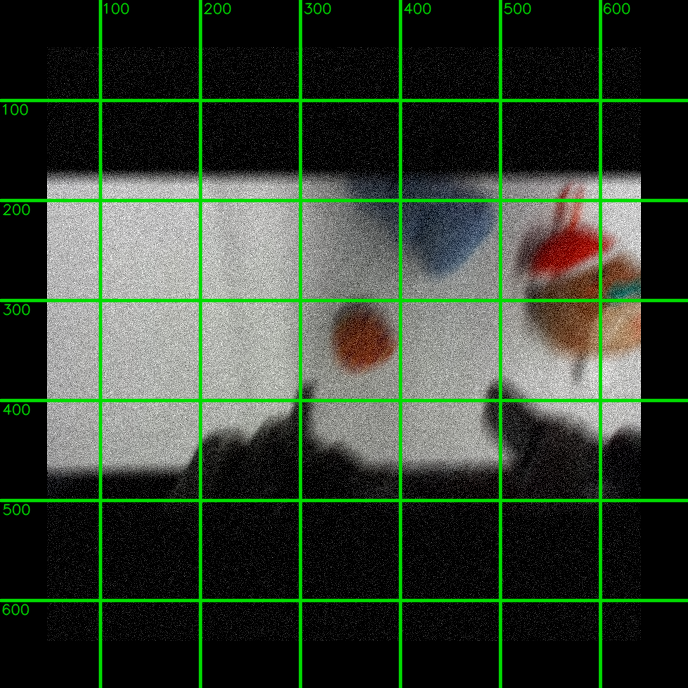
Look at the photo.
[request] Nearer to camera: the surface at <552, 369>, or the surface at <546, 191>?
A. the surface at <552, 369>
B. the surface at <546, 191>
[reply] B. the surface at <546, 191>
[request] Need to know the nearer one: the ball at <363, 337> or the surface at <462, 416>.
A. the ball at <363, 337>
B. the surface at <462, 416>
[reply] A. the ball at <363, 337>
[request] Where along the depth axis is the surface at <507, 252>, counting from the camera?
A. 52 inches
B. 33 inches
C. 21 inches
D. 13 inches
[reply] D. 13 inches
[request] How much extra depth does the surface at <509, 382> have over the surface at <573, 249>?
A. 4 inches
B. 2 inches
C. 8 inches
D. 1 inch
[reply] A. 4 inches
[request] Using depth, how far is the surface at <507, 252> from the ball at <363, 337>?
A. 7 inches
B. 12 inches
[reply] A. 7 inches
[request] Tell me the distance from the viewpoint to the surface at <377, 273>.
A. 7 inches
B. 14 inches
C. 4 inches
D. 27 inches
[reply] B. 14 inches
